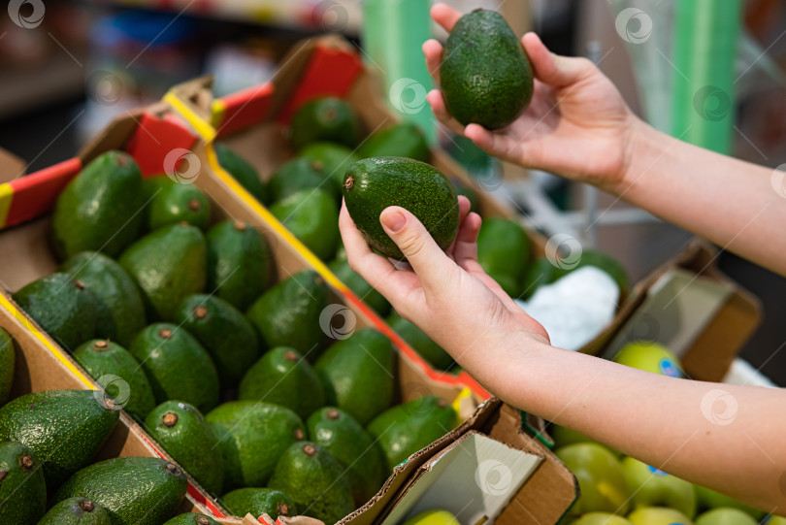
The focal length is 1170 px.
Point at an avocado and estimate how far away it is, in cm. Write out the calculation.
Pixel: (485, 71)
Endpoints: (476, 9), (493, 128)
Size in the image = sqrt((493 - 476)^2 + (128 - 9)^2) = 120 px
Real size ≈ 9.3 cm
Depth = focal length * real size / size in the image = 1170 * 9.3 / 120 = 90.7 cm
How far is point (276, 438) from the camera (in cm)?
86.4
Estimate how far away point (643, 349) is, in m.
1.04
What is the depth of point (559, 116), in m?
0.97
